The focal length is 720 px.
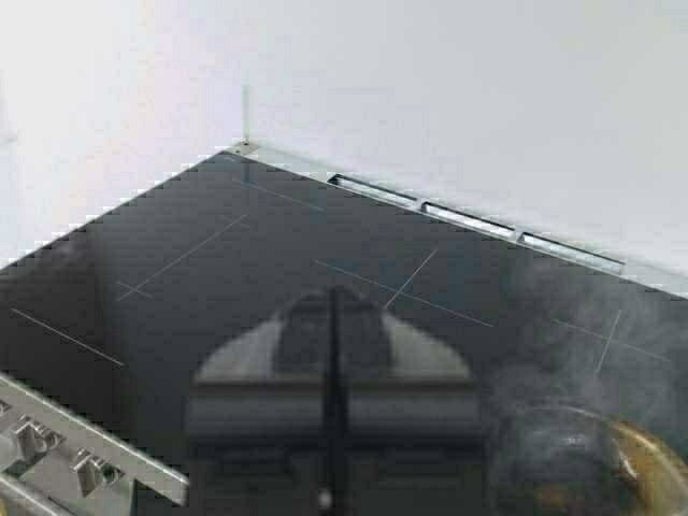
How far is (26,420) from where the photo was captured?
2.393 ft

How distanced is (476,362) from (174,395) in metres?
0.300

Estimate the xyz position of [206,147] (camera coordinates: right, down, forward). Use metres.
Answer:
(-0.230, -0.221, 1.195)

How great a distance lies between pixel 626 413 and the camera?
2.257ft

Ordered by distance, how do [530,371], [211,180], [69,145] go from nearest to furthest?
[530,371], [211,180], [69,145]

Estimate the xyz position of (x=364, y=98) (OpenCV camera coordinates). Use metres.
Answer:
(0.027, -0.255, 1.005)

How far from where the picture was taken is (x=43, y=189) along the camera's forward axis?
1.310m

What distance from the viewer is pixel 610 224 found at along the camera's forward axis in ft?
2.997

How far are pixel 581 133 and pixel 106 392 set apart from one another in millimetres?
618

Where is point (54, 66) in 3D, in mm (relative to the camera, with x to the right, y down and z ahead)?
(-522, -385, 1290)

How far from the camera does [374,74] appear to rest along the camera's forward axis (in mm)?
979

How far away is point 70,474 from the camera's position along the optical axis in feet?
2.372

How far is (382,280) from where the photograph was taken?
0.851m

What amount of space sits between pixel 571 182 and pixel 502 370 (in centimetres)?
31.0

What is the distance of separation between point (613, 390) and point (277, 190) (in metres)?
0.528

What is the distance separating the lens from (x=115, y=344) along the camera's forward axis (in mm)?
720

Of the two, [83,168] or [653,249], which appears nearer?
[653,249]

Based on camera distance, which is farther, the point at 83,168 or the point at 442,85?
the point at 83,168

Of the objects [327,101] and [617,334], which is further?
[327,101]

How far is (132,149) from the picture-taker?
50.71 inches

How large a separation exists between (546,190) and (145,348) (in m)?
0.542

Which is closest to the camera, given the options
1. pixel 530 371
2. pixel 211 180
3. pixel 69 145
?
pixel 530 371

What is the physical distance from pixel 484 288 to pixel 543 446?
249mm
